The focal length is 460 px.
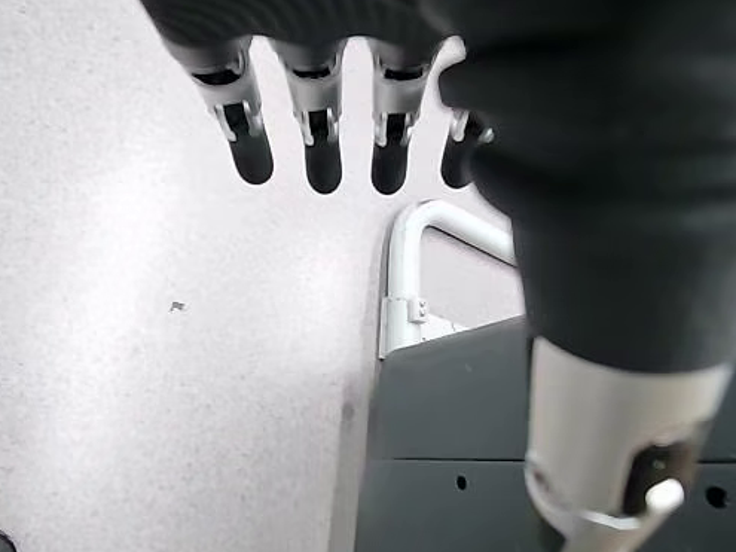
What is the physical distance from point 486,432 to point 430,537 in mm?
113

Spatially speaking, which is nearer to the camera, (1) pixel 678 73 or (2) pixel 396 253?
(1) pixel 678 73

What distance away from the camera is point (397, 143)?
0.176 metres

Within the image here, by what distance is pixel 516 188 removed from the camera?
0.063m

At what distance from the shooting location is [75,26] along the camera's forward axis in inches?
23.39

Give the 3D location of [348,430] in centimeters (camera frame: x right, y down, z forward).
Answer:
(-2.6, 20.2, 58.5)

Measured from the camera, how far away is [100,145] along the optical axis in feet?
1.824

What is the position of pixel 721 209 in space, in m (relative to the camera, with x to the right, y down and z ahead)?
(0.038, -0.007, 0.051)

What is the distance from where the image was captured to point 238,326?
22.03 inches

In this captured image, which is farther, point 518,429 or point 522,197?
point 518,429

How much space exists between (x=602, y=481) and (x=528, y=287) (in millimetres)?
35

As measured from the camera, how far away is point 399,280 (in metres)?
0.719

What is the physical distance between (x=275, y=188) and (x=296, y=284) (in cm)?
14.4

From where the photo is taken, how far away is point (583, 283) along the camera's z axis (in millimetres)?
60

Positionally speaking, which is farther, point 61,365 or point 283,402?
point 283,402

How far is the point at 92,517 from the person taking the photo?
41.1 centimetres

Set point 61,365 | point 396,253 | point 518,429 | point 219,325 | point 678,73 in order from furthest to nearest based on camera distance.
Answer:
point 396,253, point 219,325, point 61,365, point 518,429, point 678,73

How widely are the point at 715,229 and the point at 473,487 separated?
38.2cm

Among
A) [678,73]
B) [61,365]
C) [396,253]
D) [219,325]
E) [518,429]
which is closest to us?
[678,73]

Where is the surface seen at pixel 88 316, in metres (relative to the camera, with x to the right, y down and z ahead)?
(-0.289, 0.042, 0.479)

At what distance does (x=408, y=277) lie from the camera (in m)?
0.726

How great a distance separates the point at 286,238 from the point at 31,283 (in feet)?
0.958
